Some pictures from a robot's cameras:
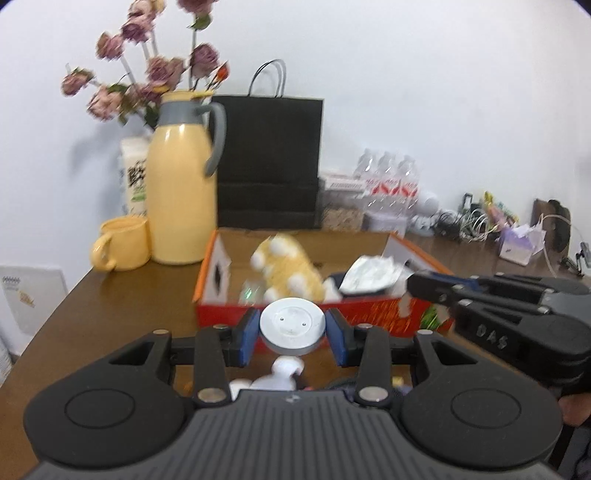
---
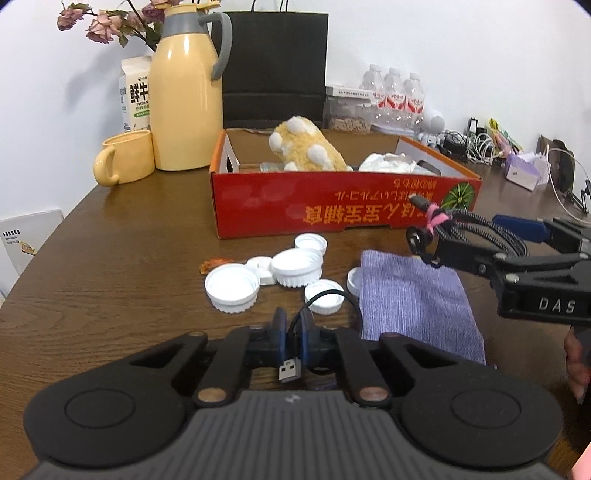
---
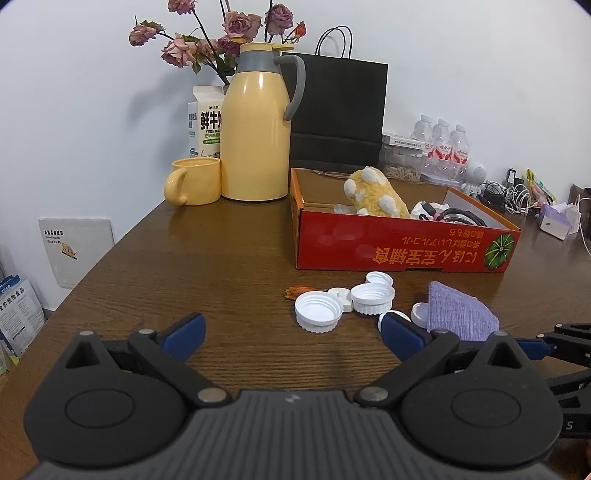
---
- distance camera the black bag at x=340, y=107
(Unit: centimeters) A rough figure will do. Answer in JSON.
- {"value_cm": 58}
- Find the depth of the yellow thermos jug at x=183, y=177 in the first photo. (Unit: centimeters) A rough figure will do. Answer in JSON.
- {"value_cm": 43}
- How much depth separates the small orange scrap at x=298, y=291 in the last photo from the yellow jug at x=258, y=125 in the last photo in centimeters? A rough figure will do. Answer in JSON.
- {"value_cm": 20}
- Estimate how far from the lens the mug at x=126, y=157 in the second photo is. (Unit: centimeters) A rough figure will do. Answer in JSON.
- {"value_cm": 39}
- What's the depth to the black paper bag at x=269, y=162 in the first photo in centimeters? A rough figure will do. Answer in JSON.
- {"value_cm": 59}
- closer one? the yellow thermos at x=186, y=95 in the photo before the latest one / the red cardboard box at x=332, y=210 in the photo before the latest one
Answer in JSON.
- {"value": "red cardboard box"}
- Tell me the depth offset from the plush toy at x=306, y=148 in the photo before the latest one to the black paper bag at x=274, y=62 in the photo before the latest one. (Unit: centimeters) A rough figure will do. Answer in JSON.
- {"value_cm": 24}
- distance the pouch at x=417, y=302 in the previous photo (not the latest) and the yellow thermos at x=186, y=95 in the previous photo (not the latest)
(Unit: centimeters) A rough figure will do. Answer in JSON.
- {"value_cm": 44}
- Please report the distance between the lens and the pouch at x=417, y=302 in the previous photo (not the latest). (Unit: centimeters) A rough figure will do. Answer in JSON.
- {"value_cm": 18}
